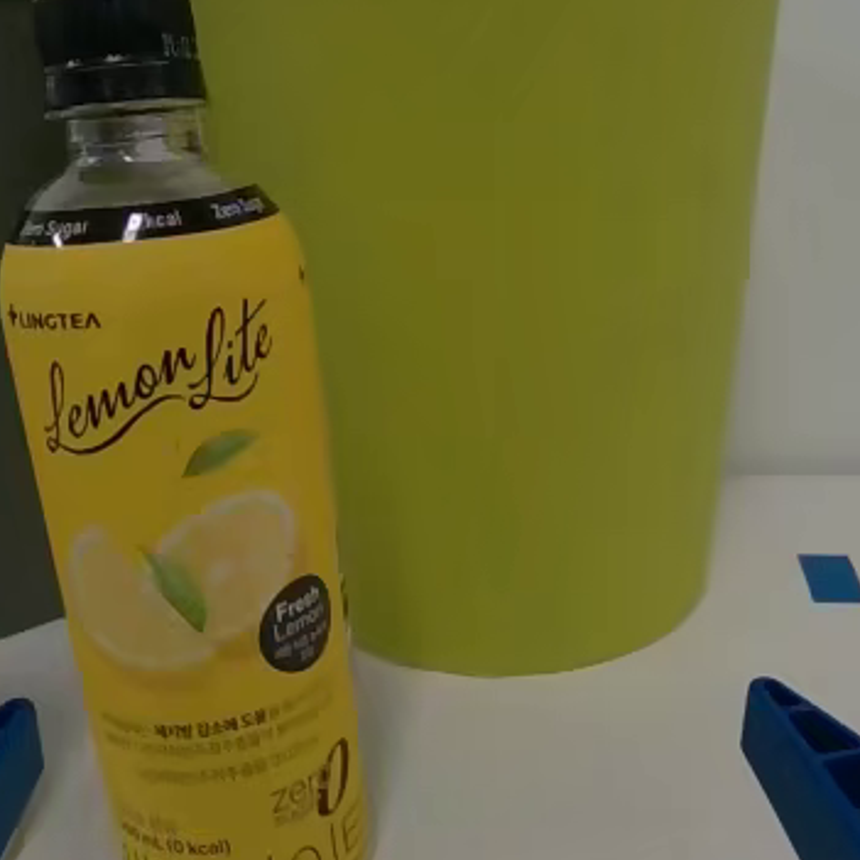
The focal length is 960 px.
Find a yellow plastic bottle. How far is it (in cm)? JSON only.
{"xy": [162, 351], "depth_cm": 17.6}
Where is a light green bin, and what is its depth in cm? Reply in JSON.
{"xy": [520, 194], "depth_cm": 25.4}
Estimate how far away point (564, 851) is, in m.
0.243
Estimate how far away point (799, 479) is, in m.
0.454
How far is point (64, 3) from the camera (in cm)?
16.7
